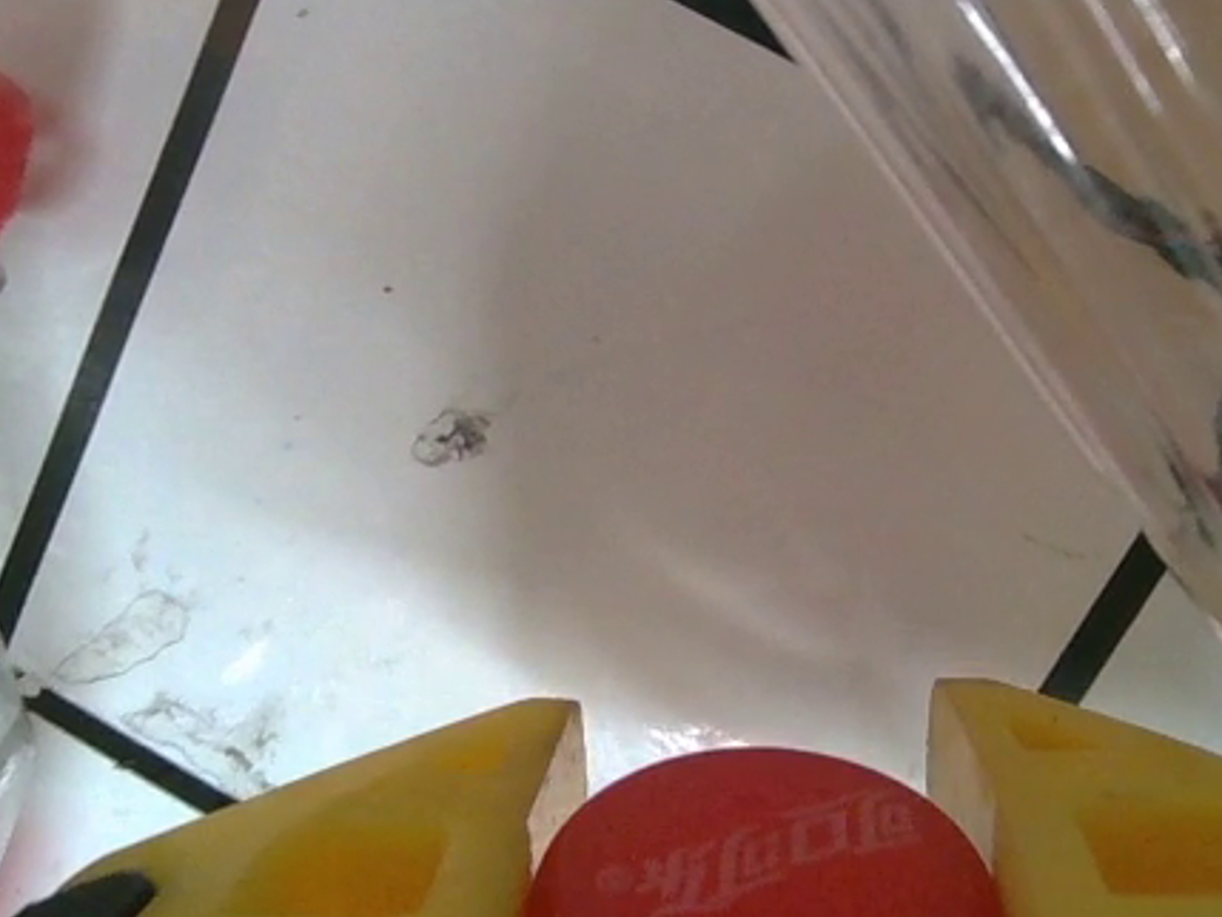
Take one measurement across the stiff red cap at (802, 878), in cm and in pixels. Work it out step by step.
Real size ~ 2.8 cm
Edge pixels: (536, 878), (989, 878)
Size in the image = 989 - 536 = 453 px
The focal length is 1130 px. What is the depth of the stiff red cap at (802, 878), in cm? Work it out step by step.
Depth = focal length * real size / size in the image = 1130 * 2.8 / 453 = 7.0 cm
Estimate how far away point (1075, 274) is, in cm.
9.8
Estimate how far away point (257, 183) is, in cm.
11.0
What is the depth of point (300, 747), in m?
0.119
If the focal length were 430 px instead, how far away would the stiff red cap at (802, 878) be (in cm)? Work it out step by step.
Depth = focal length * real size / size in the image = 430 * 2.8 / 453 = 2.7 cm
